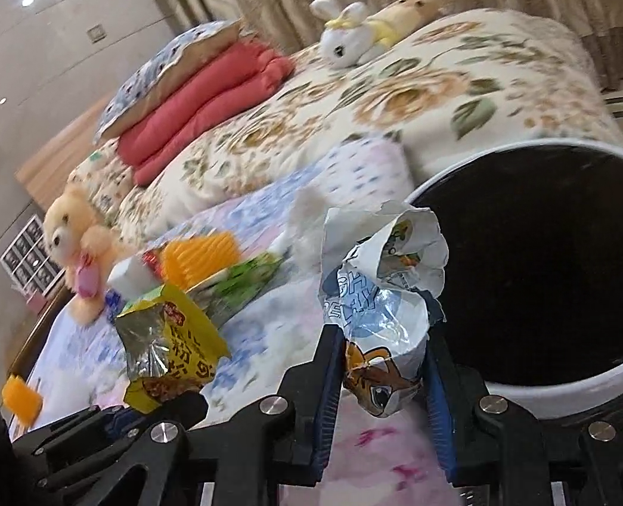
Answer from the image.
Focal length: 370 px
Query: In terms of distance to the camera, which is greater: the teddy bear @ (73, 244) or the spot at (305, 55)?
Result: The spot at (305, 55)
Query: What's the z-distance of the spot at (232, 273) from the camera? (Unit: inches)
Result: 13.2 inches
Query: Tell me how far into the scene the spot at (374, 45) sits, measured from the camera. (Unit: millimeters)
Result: 758 millimeters
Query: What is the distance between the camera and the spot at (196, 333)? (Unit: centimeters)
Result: 20.6 centimeters
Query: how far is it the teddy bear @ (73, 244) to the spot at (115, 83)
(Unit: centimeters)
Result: 140.0 centimeters
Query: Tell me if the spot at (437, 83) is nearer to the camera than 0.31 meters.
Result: No
